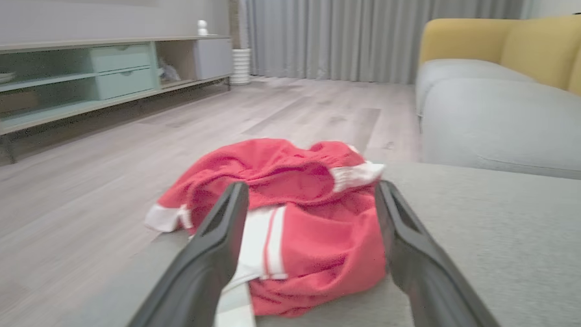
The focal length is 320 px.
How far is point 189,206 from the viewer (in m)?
0.316

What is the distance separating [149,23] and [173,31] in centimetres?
26.3

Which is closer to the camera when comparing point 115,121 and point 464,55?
point 115,121

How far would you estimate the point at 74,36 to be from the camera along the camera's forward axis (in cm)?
201.0

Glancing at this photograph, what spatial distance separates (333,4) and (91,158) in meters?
2.995

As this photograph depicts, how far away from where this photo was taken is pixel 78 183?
1302mm

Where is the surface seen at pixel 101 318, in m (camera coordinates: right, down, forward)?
(-0.148, 0.122, 0.252)

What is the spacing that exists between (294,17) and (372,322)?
3926 mm

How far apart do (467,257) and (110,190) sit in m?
1.295

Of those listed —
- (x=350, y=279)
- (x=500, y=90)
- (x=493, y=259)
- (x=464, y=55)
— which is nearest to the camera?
(x=350, y=279)

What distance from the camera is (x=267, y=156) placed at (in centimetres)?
33.0

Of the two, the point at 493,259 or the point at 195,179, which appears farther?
the point at 195,179

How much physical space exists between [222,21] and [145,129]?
6.354ft

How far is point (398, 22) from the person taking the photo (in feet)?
11.061

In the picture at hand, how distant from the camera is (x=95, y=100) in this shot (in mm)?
1863

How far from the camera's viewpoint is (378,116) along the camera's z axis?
2205mm

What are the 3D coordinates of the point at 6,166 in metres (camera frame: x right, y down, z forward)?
(-1.286, 0.015, 1.468)

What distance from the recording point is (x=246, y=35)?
12.896 ft

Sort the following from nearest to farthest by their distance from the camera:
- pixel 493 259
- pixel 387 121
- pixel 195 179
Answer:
pixel 493 259
pixel 195 179
pixel 387 121

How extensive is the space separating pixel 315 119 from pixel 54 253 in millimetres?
1571

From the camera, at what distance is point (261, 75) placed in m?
4.065

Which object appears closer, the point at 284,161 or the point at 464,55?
the point at 284,161

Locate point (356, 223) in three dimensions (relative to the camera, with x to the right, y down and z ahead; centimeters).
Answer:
(4.9, 4.4, 23.3)
